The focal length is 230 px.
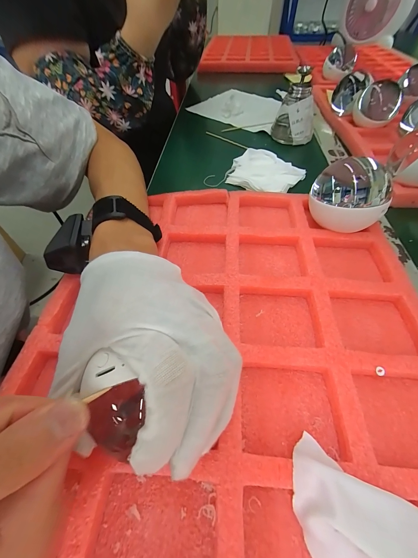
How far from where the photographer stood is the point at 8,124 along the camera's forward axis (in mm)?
221

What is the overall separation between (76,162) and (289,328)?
31.2 cm

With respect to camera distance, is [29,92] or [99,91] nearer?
[29,92]

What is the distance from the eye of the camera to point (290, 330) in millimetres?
205

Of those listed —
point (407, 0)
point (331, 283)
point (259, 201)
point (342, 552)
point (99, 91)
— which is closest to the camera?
point (342, 552)

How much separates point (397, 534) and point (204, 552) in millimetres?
99

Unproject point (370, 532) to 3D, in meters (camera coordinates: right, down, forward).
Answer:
(0.080, 0.125, 0.115)

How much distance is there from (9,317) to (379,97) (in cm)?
65.5

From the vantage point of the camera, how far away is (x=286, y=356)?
0.579ft

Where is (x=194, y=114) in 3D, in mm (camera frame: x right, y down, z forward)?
(-34, -396, 562)

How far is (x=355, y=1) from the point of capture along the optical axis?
978 millimetres

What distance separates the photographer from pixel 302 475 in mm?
132

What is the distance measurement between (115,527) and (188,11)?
80.1 centimetres

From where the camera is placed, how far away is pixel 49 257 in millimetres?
204

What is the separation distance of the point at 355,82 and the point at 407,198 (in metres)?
0.307

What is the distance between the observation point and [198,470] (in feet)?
0.448

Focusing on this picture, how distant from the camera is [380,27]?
3.364 feet

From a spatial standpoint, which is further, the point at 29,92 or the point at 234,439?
the point at 29,92

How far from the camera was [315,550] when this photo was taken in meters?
0.124

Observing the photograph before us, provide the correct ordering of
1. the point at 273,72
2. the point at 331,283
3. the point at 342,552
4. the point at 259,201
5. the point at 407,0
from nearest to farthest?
the point at 342,552 → the point at 331,283 → the point at 259,201 → the point at 273,72 → the point at 407,0

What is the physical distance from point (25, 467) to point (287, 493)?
5.51 inches

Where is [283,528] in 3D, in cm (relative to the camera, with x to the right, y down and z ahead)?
(4.2, 14.0, 13.1)
